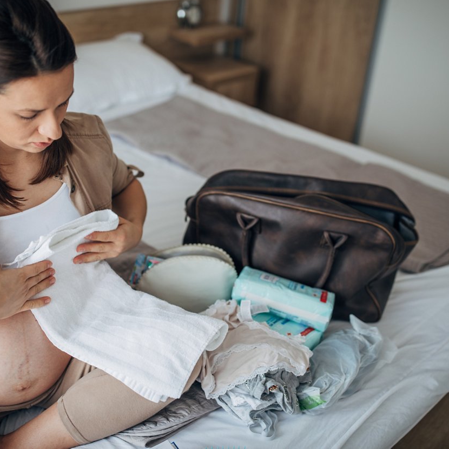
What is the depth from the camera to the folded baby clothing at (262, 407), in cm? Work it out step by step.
Opposite edges: (216, 401), (299, 402)
Real size parallel to the image plane ≈ 15.5 cm
Size in pixels = √((299 − 216)² + (402 − 401)²) = 83 px
Focal length ≈ 530 px
Distance = focal length × real size ÷ size in pixels = 530 × 15.5 ÷ 83 = 99.0 cm
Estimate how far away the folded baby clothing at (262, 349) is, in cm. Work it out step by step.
Opposite edges: (206, 354), (312, 353)
Real size parallel to the image plane ≈ 20.3 cm
Size in pixels = √((312 − 206)² + (354 − 353)²) = 106 px
Distance = focal length × real size ÷ size in pixels = 530 × 20.3 ÷ 106 = 101.5 cm
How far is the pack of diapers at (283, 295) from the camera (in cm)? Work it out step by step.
Opposite edges: (236, 279), (332, 315)
Real size parallel to the image plane ≈ 22.9 cm
Size in pixels = √((332 − 236)² + (315 − 279)²) = 103 px
Distance = focal length × real size ÷ size in pixels = 530 × 22.9 ÷ 103 = 117.8 cm
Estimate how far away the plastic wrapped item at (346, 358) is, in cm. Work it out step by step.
Opposite edges: (298, 403), (379, 331)
Real size parallel to the image plane ≈ 22.5 cm
Size in pixels = √((379 − 298)² + (403 − 331)²) = 108 px
Distance = focal length × real size ÷ size in pixels = 530 × 22.5 ÷ 108 = 110.4 cm
